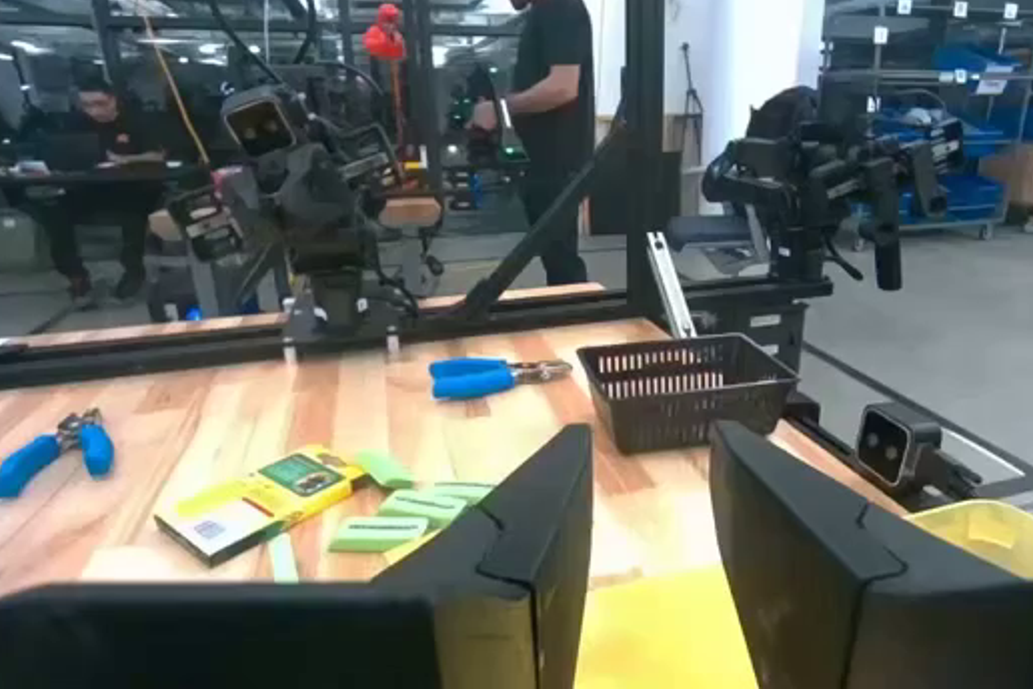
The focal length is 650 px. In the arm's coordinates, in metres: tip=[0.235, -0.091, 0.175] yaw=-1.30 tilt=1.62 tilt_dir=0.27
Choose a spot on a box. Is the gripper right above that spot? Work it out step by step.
Box: at (241, 511)
Spot straight below the gripper: below the picture
Error right in the picture ≈ -0.243 m
Error up in the picture ≈ 0.265 m
Picture right, in the arm's axes = (cos(yaw), sin(yaw)) = (cos(-1.30), sin(-1.30)) = (0.267, -0.964)
Picture up, in the arm's axes = (-sin(yaw), cos(yaw)) = (0.964, 0.267)
Move = error right × picture right + error up × picture up = -0.243 × (0.267, -0.964) + 0.265 × (0.964, 0.267) = (0.191, 0.305) m
Target = tip + move = (0.235, -0.091) + (0.191, 0.305) = (0.426, 0.214) m
Distance to move = √(0.191² + 0.305²) = 0.360 m
Lined up (within 0.02 m)? 0.360 ≥ 0.02, so no
